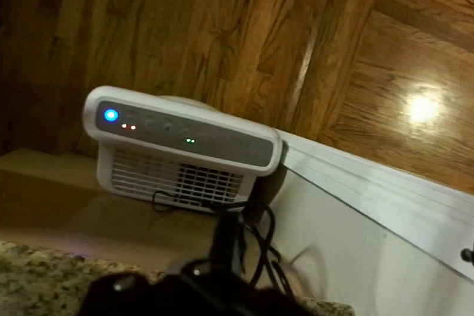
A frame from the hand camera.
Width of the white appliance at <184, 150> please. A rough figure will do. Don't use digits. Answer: Two hundred forty-seven millimetres.
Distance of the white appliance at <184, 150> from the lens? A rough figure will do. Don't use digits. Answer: Nine hundred forty-six millimetres.
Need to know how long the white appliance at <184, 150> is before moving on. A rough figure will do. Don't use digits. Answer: Four hundred two millimetres.
